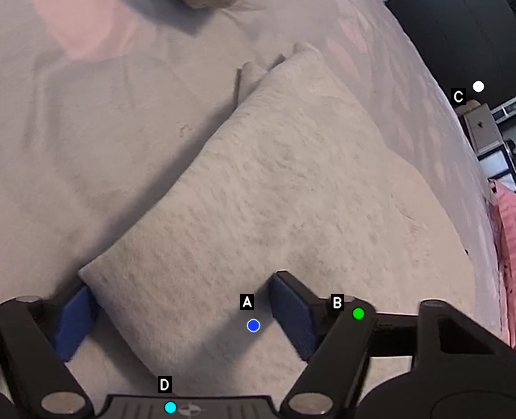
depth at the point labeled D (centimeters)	6.2
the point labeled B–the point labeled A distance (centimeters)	7.0
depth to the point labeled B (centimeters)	10.0
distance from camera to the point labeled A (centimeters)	16.2
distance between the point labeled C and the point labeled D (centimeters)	259.7
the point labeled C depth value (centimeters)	217.0
